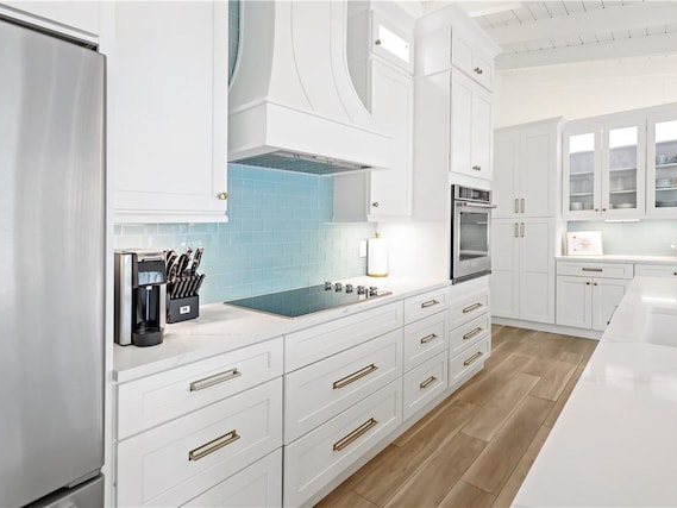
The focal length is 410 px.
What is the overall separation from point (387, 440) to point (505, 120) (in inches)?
184

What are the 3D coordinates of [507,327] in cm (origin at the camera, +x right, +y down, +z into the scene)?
(206, 90, 502)

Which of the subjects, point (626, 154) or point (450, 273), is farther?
point (626, 154)

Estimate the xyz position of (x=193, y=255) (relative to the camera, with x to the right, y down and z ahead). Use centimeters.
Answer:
(-71, 1, 196)

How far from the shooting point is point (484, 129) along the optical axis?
3348mm

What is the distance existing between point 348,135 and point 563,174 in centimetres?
382

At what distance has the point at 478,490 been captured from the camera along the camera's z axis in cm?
199

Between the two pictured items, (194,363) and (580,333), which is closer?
(194,363)

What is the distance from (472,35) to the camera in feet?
10.0

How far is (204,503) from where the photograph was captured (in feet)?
4.51

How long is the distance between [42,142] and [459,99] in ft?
8.85

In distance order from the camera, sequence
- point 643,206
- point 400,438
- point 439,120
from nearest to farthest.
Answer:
point 400,438
point 439,120
point 643,206

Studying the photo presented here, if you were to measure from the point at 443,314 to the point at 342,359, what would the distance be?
115cm

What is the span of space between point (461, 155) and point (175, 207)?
2174 millimetres

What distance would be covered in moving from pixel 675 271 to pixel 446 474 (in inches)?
139

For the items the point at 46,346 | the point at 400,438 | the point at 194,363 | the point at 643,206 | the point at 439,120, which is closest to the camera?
the point at 46,346

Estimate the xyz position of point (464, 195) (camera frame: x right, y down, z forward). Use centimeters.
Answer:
(94, -43, 305)

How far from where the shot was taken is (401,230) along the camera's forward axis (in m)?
3.15

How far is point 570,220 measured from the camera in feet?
16.2

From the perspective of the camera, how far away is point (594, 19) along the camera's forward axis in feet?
12.7

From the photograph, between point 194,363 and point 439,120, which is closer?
point 194,363

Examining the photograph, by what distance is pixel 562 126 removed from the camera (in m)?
4.80

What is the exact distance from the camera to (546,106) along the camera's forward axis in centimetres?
524
